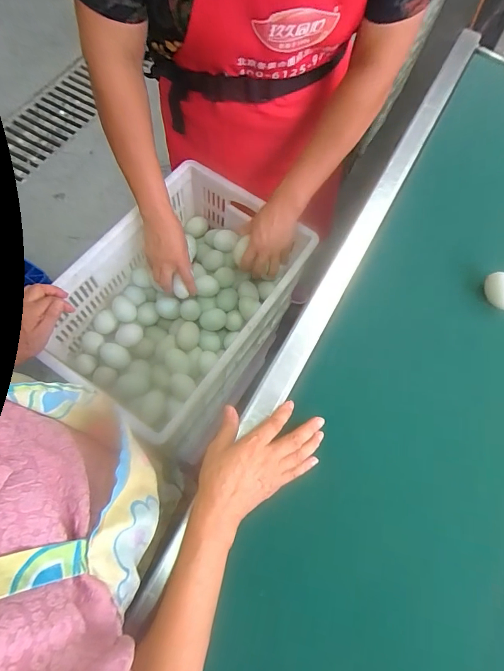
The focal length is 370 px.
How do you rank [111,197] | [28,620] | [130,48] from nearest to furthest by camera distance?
[28,620]
[130,48]
[111,197]

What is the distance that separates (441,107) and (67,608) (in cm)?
96.2

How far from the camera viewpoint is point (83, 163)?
5.442 feet

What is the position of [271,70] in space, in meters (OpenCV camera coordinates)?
(0.028, -0.383, 0.533)

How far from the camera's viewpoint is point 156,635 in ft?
1.037

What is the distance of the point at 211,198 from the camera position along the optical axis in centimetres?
80.3

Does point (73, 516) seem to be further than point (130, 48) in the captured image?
No

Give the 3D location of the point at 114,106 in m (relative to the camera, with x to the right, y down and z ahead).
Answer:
(-0.198, -0.330, 0.532)

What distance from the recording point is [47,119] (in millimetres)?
1777

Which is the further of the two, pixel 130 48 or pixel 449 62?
pixel 449 62

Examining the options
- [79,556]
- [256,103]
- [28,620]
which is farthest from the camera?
[256,103]

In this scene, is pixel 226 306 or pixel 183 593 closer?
pixel 183 593

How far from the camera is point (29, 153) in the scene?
5.567 ft

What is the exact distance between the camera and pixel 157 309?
0.763m

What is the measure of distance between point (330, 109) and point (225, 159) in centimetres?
21.5

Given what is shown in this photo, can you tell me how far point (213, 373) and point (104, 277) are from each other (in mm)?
300

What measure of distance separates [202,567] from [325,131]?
0.626m

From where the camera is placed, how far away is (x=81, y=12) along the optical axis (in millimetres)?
457

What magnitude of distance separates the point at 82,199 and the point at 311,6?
4.630ft

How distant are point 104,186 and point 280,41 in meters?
1.382

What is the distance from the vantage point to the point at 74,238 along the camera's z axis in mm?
1554

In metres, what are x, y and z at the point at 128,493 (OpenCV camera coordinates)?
(-0.115, 0.147, 0.344)

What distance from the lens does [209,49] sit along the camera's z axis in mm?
519
